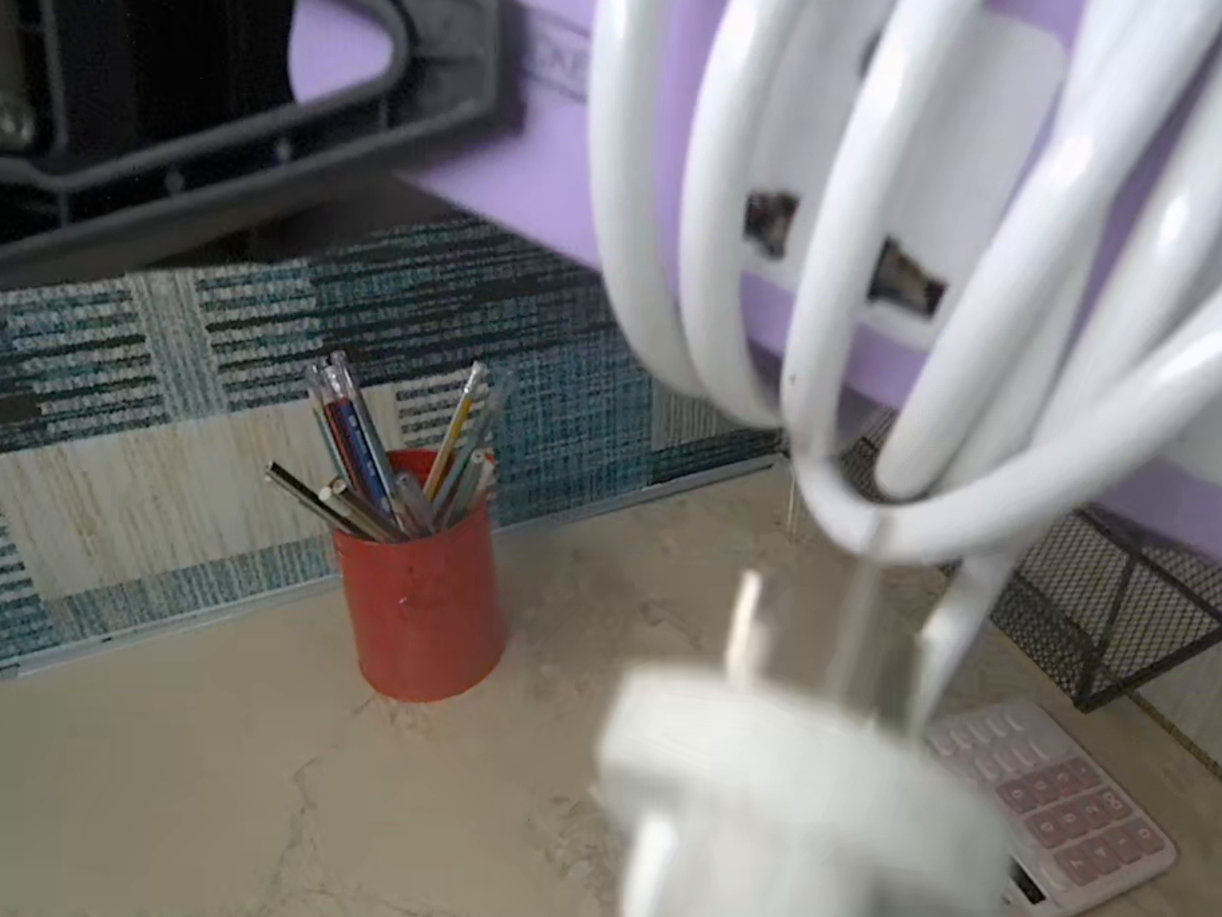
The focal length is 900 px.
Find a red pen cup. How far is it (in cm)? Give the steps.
Position in the image: (419, 592)
Edges: (350, 620), (494, 590)
Apparent size = √((494 − 350)² + (620 − 590)²) = 147 px
Real size ≈ 8.4 cm
Depth = focal length × real size ÷ apparent size = 900 × 8.4 ÷ 147 = 51.4 cm
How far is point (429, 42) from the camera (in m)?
0.11
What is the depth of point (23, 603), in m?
0.63
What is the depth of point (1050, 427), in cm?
9.7
